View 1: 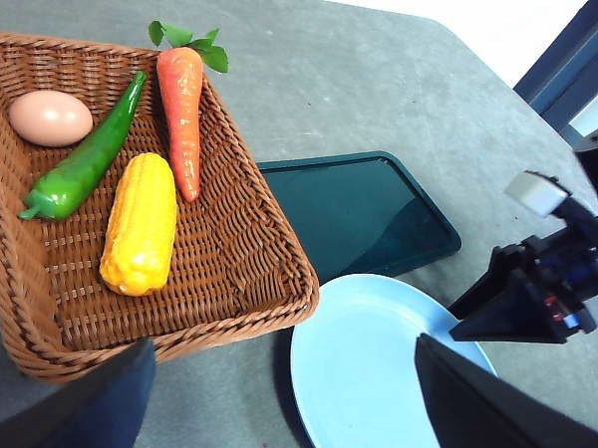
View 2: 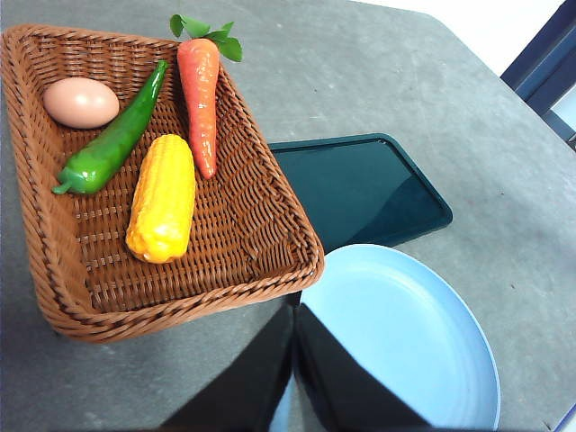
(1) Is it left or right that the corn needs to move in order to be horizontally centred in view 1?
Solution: Right
